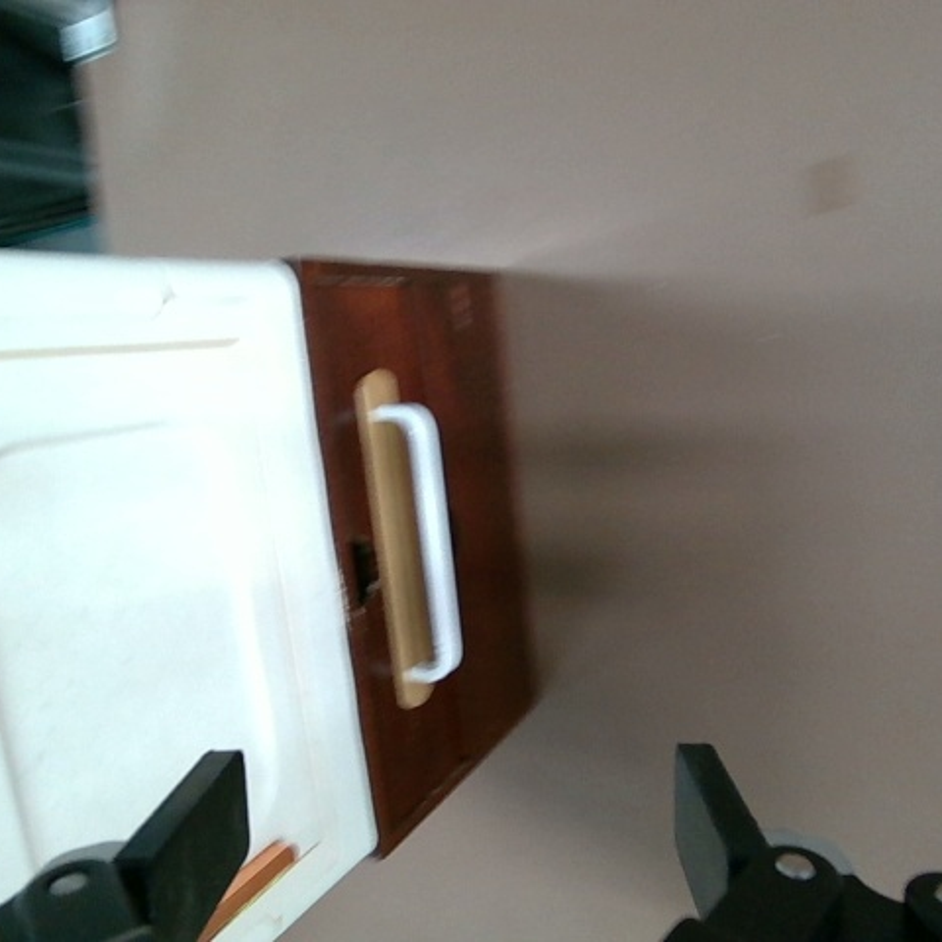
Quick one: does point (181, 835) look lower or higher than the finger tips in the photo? lower
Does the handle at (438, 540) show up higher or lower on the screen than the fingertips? higher
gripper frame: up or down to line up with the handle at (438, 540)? down
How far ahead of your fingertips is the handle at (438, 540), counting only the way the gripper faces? 28.3cm
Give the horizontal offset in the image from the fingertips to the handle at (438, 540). left 2.9cm
